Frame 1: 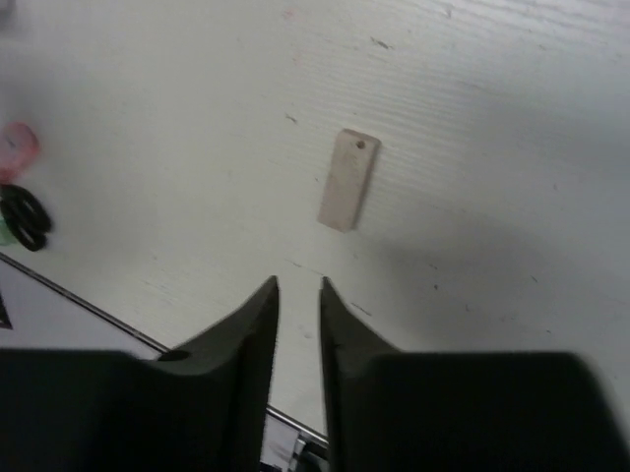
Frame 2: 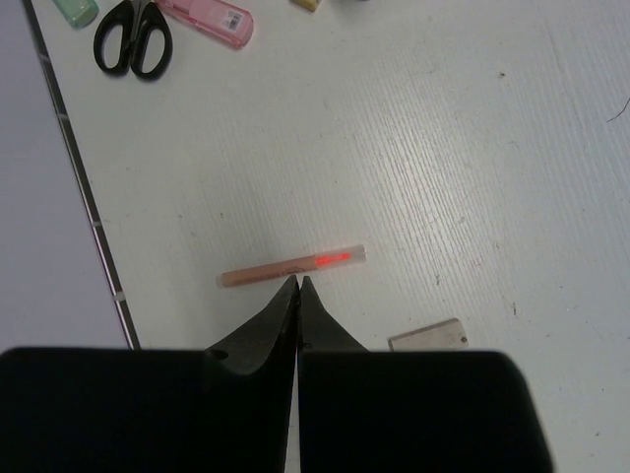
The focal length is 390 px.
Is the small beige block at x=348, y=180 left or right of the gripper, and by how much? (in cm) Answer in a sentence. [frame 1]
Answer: Compared with the fingertips, the small beige block at x=348, y=180 sits off to the side by 2.4 centimeters to the right.
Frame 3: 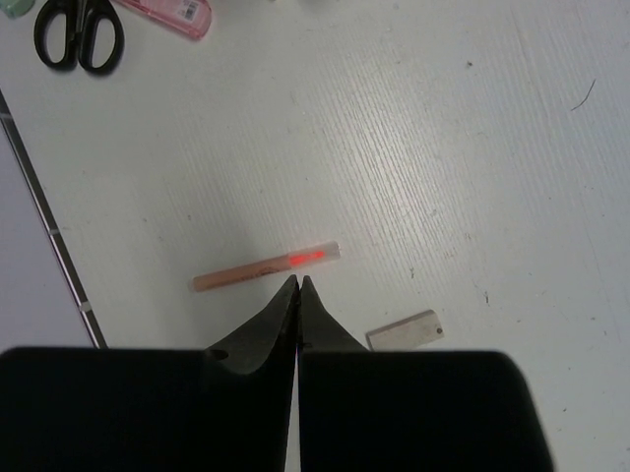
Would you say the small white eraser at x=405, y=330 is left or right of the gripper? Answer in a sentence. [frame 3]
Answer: Horizontally, the small white eraser at x=405, y=330 is offset from the gripper to the right.
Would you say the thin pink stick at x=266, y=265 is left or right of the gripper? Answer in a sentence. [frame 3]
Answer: To line up with the thin pink stick at x=266, y=265, the gripper must shift left.
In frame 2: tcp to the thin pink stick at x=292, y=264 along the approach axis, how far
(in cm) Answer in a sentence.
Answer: The along-axis distance from the fingertips to the thin pink stick at x=292, y=264 works out to 9.5 centimeters.
